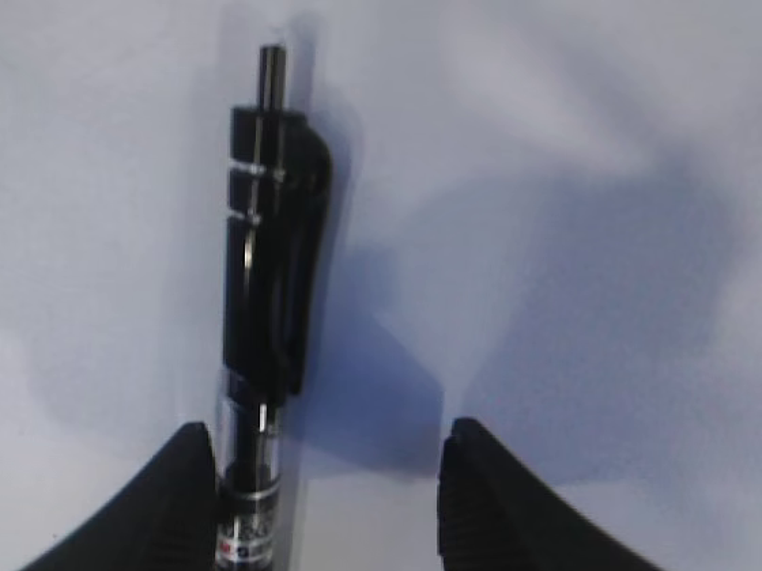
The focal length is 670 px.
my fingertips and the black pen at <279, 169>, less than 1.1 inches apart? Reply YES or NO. NO
